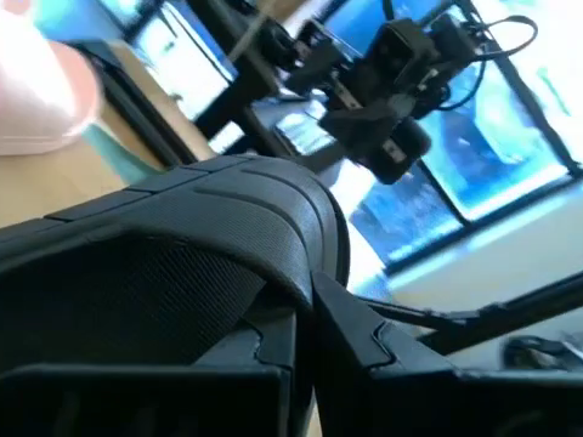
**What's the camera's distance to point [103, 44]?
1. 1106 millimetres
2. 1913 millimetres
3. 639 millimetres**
3. 639 millimetres

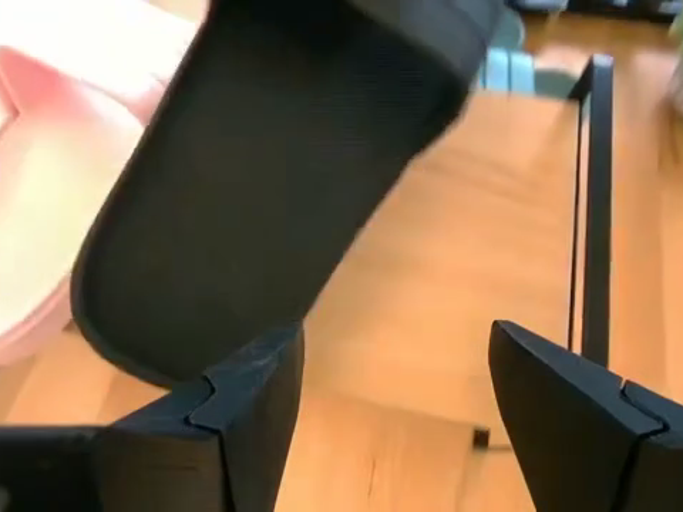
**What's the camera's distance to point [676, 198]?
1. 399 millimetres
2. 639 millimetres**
1. 399 millimetres

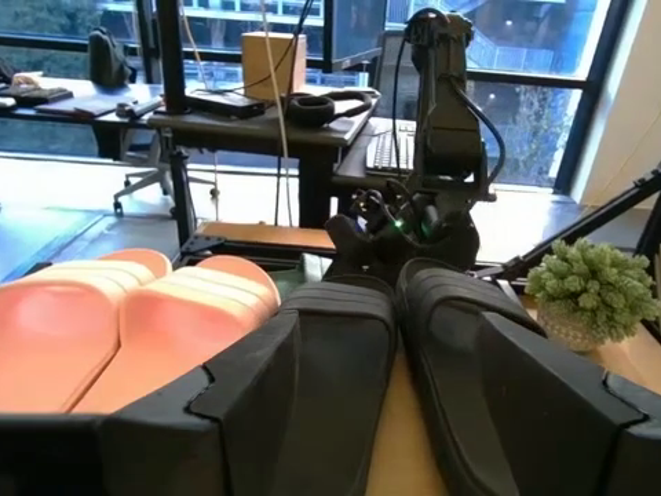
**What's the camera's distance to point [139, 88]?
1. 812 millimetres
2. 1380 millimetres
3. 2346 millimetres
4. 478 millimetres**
3. 2346 millimetres

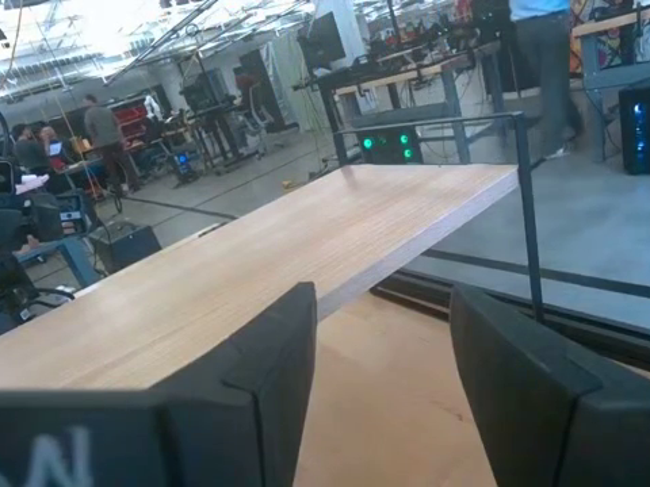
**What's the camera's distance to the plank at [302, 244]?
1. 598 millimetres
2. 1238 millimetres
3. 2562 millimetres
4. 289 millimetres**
4. 289 millimetres

